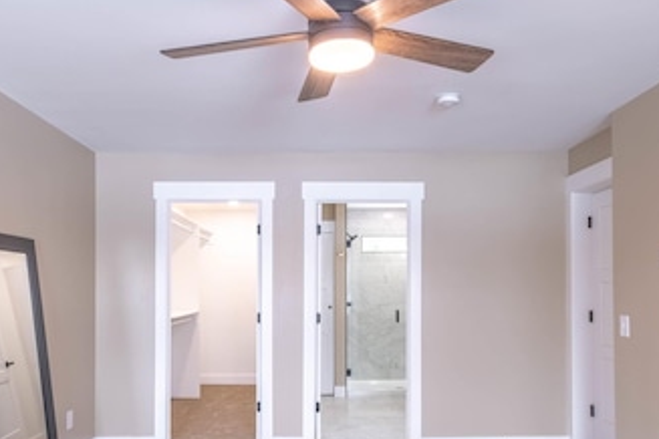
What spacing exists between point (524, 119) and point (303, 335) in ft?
7.15

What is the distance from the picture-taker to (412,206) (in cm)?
407

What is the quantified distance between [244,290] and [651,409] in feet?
16.2

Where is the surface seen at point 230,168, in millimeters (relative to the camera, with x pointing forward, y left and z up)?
(4026, 799, 378)

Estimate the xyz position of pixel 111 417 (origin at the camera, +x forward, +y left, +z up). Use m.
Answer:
(3.69, 1.72, -1.57)

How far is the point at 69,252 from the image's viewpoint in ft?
11.4

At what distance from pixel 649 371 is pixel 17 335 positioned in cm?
358

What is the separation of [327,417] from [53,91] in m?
3.79

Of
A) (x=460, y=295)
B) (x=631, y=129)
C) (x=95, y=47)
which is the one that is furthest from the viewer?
(x=460, y=295)

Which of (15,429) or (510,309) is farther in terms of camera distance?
(510,309)

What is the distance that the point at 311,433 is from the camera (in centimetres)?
376

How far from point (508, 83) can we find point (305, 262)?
1.91 metres

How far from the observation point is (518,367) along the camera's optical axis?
3.93 m

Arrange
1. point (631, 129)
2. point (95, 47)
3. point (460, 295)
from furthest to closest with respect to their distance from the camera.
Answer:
point (460, 295) → point (631, 129) → point (95, 47)

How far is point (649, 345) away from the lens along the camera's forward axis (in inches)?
112

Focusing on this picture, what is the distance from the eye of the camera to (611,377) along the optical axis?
370cm

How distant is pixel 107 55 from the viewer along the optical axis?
2431 millimetres

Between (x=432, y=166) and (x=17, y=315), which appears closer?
(x=17, y=315)

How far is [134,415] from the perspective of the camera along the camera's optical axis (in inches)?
146

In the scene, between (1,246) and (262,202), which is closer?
(1,246)

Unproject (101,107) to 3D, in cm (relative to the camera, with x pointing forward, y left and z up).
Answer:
(306, 138, 65)

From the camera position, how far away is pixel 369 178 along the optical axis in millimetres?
4081

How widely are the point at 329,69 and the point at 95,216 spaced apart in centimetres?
283
